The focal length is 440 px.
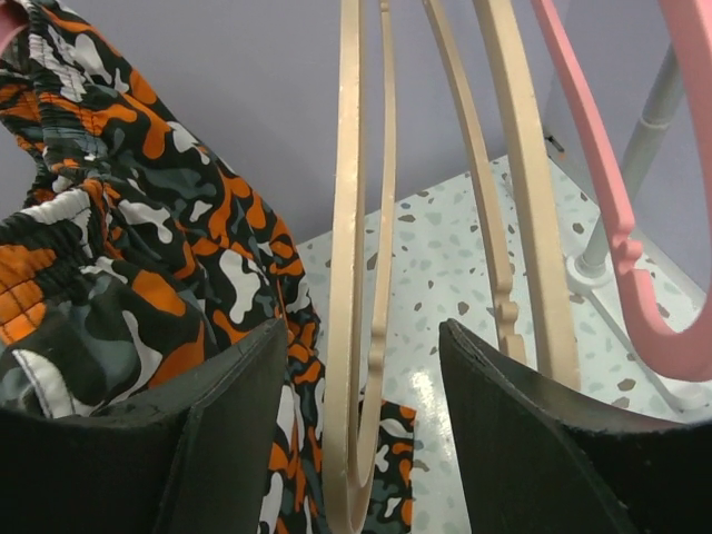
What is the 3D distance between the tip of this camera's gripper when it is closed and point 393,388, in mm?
405

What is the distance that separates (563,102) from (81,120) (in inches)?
25.49

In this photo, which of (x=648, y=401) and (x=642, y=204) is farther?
(x=642, y=204)

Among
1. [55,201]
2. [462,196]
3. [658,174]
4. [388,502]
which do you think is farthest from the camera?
[462,196]

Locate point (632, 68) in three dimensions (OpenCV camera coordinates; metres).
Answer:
(0.321, -0.246, 0.518)

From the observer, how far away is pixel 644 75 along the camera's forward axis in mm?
503

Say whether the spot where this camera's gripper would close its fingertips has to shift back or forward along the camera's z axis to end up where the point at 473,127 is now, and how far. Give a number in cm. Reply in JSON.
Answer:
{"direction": "forward", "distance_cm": 9.1}

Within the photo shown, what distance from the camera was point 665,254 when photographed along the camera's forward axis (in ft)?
1.862

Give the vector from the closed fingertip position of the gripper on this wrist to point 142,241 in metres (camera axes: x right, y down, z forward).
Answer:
(-0.119, -0.035, 0.086)

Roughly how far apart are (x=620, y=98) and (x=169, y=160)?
0.542 m

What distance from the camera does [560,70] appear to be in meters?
0.266

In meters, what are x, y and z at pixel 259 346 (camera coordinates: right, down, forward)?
(-0.027, 0.019, 0.112)

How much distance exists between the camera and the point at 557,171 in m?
0.671

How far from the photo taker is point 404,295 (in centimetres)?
60.2

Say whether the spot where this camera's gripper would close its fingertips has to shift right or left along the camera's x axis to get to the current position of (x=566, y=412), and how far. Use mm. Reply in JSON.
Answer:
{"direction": "right", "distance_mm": 35}

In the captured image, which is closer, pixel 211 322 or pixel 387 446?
pixel 211 322

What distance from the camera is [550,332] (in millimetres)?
106

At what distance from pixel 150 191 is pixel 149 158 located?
23 mm

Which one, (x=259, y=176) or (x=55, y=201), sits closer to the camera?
(x=55, y=201)

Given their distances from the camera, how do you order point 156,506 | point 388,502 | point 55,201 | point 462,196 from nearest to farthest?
point 156,506, point 55,201, point 388,502, point 462,196

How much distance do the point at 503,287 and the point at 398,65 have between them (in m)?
0.451

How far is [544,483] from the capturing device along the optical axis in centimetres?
6.2

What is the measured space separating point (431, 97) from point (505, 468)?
600 millimetres

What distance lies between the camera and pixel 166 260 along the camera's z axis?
255mm

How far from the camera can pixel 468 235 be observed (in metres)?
0.637

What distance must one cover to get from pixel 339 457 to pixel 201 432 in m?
0.050

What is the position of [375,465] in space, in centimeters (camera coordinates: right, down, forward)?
(1.2, 21.4, 48.6)
